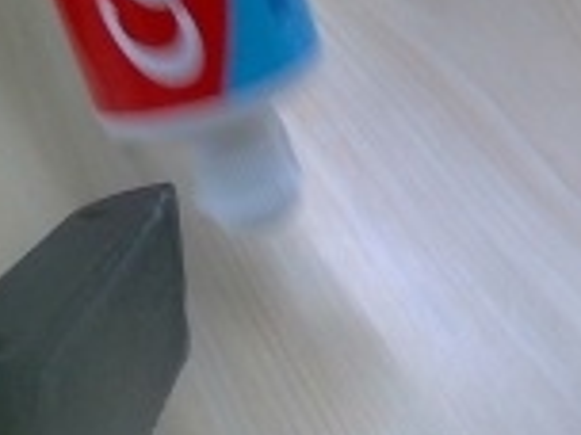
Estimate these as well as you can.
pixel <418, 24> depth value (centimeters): 21.9
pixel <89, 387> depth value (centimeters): 7.5
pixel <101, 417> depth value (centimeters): 7.8
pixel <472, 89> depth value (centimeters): 20.2
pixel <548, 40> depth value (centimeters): 20.5
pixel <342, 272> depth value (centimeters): 18.2
